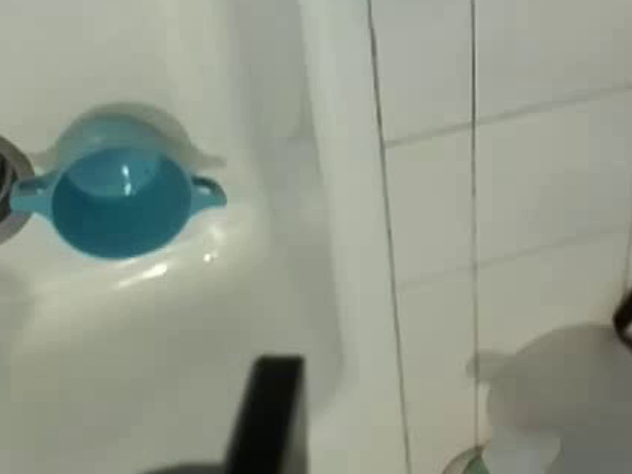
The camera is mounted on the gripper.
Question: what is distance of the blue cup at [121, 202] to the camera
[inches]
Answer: 31.2 inches

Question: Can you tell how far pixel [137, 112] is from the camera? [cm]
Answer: 79.7 centimeters

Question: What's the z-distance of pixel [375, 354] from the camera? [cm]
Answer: 73.1 centimeters

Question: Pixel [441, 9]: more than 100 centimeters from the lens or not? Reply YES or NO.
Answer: NO

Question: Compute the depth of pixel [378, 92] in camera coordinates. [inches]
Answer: 23.9 inches

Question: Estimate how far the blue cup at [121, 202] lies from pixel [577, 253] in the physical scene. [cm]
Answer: 32.0 centimeters

